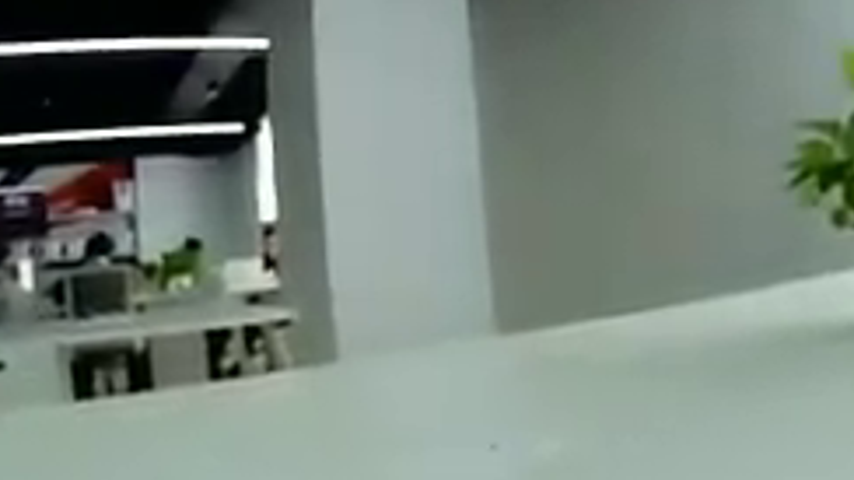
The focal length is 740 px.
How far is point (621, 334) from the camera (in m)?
1.077
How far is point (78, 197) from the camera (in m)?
4.642
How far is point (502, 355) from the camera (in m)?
1.007
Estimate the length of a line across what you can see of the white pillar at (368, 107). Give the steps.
Physical size ≈ 82.6 cm
Opposite edges: (270, 116), (472, 99)
Apparent size = √((472 - 270)² + (116 - 99)²) = 203 px
